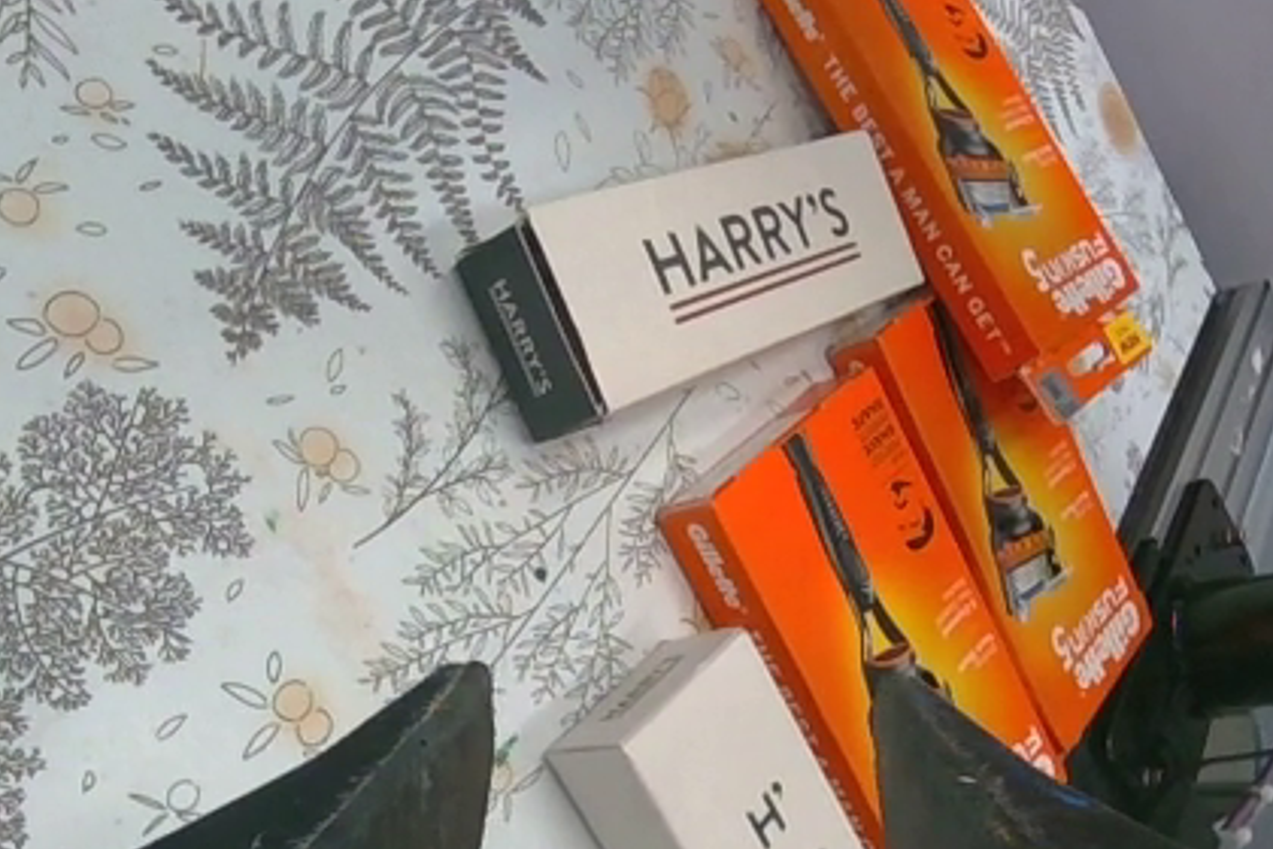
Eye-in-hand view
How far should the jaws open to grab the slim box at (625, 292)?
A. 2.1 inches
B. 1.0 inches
A
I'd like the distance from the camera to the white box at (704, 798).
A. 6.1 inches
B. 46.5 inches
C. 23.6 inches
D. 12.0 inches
D
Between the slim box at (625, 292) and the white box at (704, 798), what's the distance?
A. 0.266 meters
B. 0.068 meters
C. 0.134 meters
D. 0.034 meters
C
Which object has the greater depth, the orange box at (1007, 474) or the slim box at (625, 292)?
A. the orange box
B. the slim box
A
